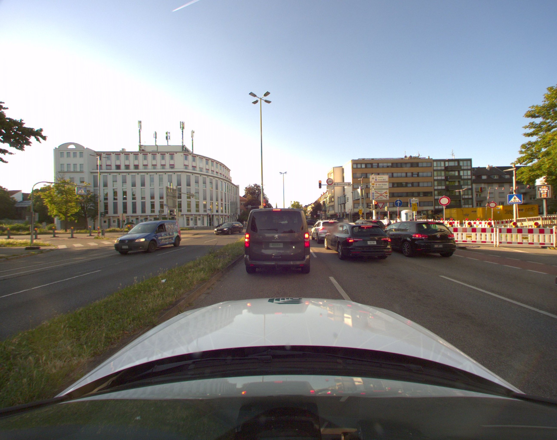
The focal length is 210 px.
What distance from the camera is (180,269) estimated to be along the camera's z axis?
593cm

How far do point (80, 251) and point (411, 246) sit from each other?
1995cm

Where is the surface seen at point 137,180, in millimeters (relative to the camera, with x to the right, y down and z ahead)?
(-39318, -10151, 56572)

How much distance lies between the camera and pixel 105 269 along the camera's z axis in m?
7.35

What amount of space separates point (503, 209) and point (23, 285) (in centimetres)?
5298

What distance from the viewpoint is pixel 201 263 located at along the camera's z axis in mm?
6588

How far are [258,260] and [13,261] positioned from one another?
1535cm

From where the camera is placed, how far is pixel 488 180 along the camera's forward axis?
199 ft

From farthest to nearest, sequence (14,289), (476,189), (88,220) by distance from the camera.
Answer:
(476,189) → (88,220) → (14,289)

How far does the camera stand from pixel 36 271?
24.9 ft

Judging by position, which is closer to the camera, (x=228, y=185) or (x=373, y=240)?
(x=373, y=240)

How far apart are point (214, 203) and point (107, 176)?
28239mm

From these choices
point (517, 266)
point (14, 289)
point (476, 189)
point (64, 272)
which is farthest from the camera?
point (476, 189)

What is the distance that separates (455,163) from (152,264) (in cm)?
7829

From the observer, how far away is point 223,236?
2237 centimetres

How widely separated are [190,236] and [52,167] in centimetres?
6053

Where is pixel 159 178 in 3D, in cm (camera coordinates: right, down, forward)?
(-3546, -1154, 5994)

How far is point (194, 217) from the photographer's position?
61164 mm

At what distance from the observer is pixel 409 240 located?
8310mm

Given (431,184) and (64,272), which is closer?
(64,272)

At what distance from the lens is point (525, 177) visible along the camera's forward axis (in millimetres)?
16291

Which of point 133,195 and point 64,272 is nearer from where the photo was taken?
point 64,272

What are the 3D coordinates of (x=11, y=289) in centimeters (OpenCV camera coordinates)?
(-684, 177, 526)
